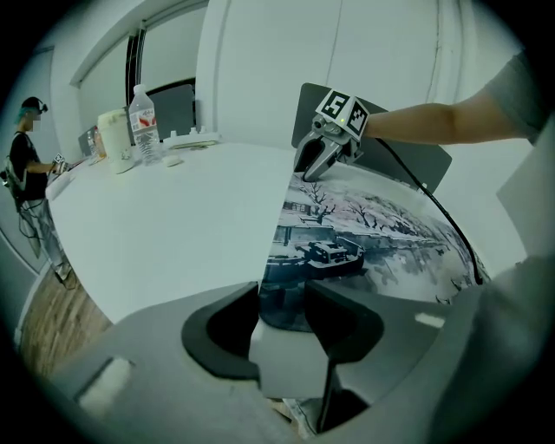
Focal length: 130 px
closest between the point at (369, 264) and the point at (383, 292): The point at (383, 292).
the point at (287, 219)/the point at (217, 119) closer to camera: The point at (287, 219).
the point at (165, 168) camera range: 26.2 centimeters.
